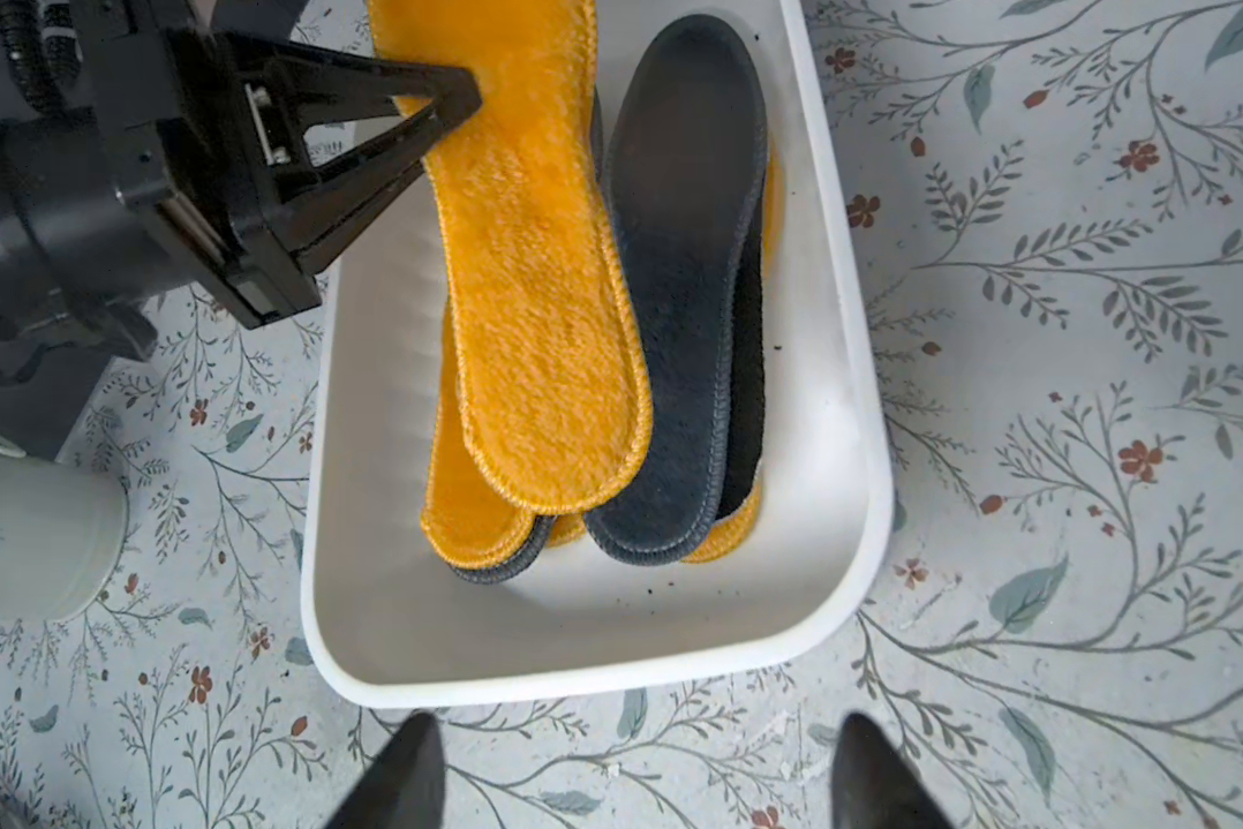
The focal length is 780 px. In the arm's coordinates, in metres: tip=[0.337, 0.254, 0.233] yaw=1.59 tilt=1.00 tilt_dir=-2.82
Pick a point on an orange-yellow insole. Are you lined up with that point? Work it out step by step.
Orange-yellow insole: pixel (519, 175)
Going straight down, the gripper lands at: (916, 749)
Gap right in the picture ≈ -0.091 m
Gap up in the picture ≈ 0.167 m
Picture right, in the arm's axes = (cos(yaw), sin(yaw)) = (cos(1.59), sin(1.59)) = (-0.019, 1.000)
Picture up, in the arm's axes = (-sin(yaw), cos(yaw)) = (-1.000, -0.019)
Move = gap right × picture right + gap up × picture up = -0.091 × (-0.019, 1.000) + 0.167 × (-1.000, -0.019) = (-0.165, -0.094) m
Goal = tip + move = (0.337, 0.254) + (-0.165, -0.094) = (0.172, 0.160) m
Distance to move = √((-0.165)² + (-0.094)²) = 0.190 m
Lined up (within 0.02 m)? 0.190 ≥ 0.02, so no
